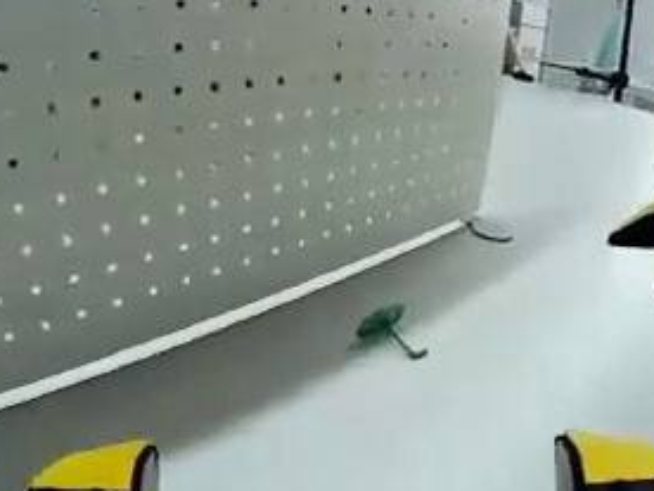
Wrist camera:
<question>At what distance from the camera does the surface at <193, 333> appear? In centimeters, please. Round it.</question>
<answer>~36 centimeters.</answer>
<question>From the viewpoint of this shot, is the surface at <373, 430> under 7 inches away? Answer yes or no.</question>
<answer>No.</answer>
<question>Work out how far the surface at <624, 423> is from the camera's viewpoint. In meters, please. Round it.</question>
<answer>~0.29 meters.</answer>
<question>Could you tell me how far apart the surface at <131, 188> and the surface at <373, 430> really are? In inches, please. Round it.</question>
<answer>~8 inches.</answer>
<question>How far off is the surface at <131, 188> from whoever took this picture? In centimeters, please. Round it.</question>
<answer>~29 centimeters.</answer>
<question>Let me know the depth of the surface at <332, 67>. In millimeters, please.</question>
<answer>~350 millimeters.</answer>
